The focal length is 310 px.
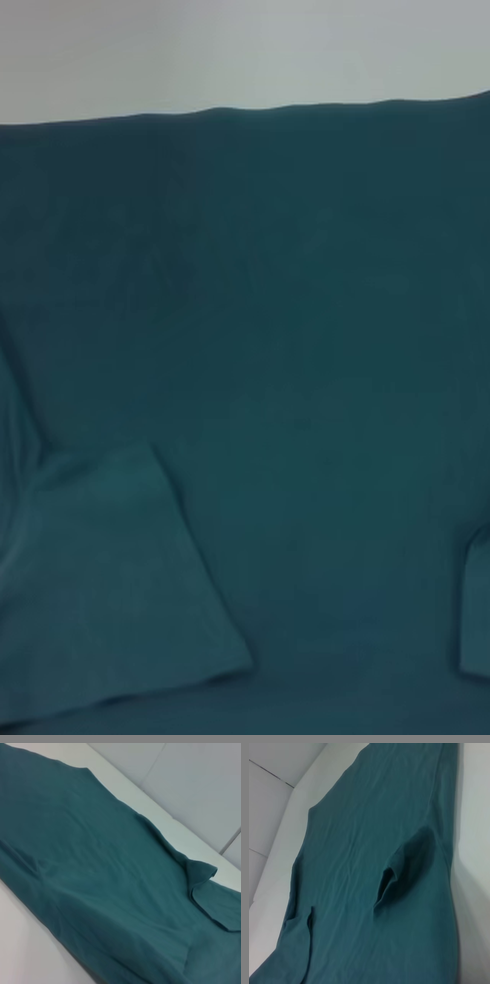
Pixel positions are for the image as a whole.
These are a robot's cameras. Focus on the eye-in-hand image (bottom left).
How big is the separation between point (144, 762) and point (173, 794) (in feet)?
0.542

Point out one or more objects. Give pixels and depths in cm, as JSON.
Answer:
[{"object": "shirt", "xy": [93, 873], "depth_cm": 41.8}]

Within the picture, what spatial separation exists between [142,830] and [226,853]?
38.2cm

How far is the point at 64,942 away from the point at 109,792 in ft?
1.774

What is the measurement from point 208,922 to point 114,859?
18.2 centimetres

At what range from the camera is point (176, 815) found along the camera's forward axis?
1.031m

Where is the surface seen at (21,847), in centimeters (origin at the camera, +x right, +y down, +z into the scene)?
(-11.9, -1.9, 37.4)

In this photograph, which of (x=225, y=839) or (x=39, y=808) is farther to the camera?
(x=225, y=839)

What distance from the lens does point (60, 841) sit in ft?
1.462

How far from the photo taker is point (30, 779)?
574mm

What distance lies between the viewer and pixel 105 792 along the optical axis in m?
0.751

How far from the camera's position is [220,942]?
45.2cm

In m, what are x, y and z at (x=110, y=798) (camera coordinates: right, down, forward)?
(-0.023, -0.157, 0.737)

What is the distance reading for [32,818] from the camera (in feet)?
1.506

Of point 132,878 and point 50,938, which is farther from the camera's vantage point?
point 132,878

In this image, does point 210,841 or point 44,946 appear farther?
point 210,841

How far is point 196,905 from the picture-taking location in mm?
511

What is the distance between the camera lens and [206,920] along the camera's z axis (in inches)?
19.08
